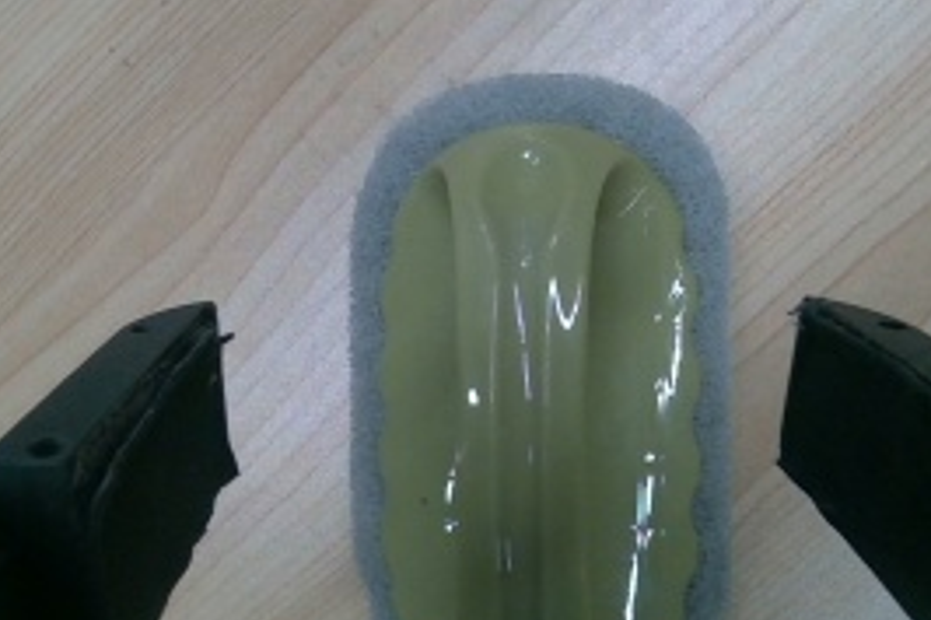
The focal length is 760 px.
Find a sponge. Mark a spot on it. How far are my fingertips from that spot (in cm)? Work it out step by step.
Where the fingertips would meet: at (492, 352), depth: about 11.4 cm
Sponge: at (547, 607), depth: about 13.1 cm
Forward = object depth - fingertip depth = 13.1 - 11.4 = 1.7 cm
Right of the fingertips: about 1.1 cm
Down from the fingertips: about 4.5 cm
Total distance = sqrt(forward^2 + right^2 + down^2) = sqrt(1.7^2 + 1.1^2 + 4.5^2) = 4.9 cm
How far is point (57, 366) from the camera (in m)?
0.202
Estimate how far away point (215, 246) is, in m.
0.194
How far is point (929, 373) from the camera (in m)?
0.078
